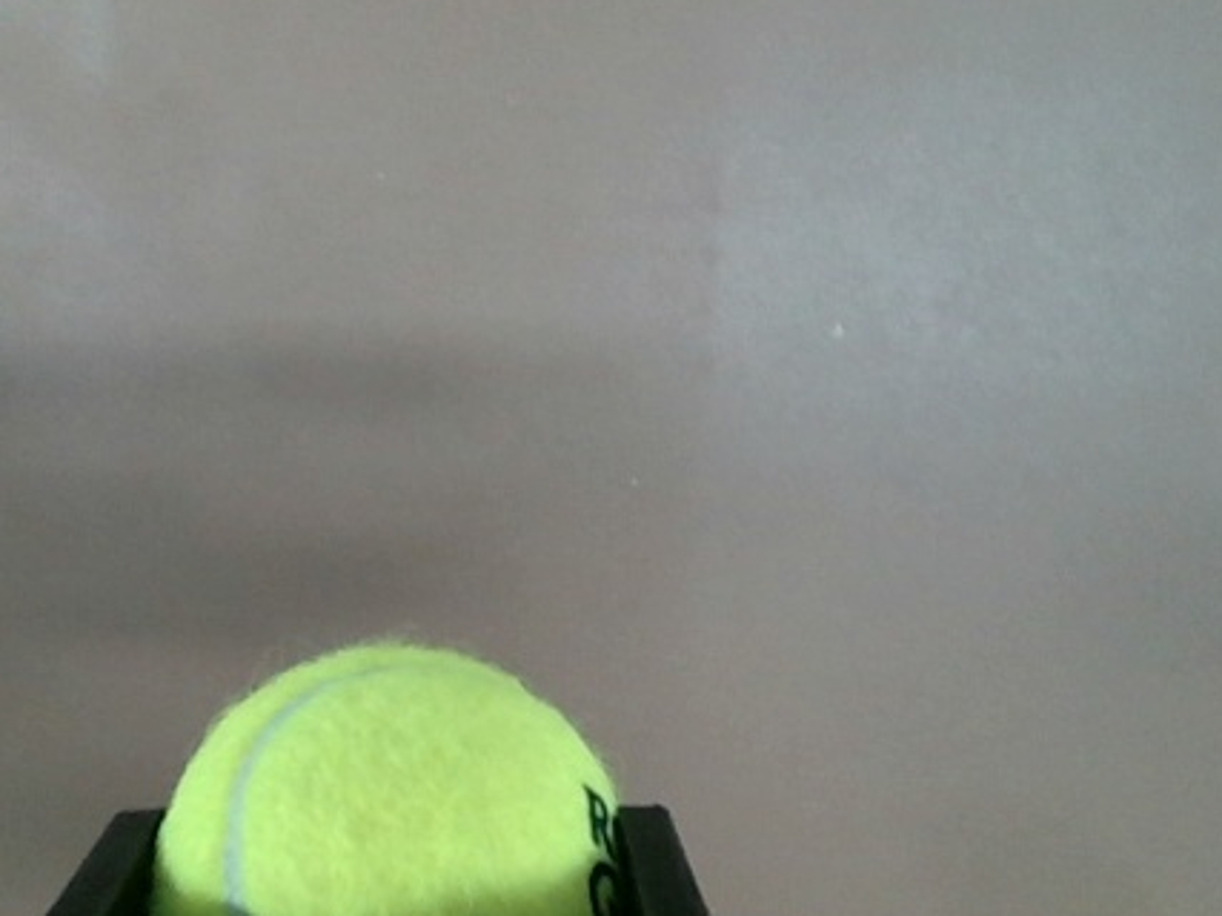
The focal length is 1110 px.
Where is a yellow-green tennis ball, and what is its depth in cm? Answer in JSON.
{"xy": [384, 874], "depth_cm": 13.0}
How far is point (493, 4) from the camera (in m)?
0.478
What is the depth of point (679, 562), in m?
0.493
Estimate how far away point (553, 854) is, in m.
0.136
